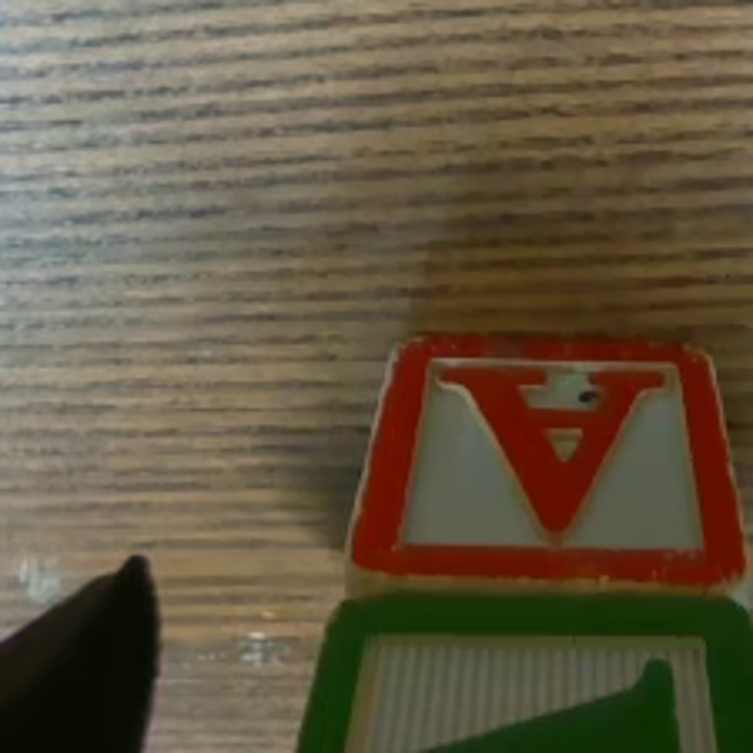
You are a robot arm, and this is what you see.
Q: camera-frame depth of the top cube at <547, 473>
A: about 9cm
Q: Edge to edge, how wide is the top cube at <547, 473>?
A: about 3cm
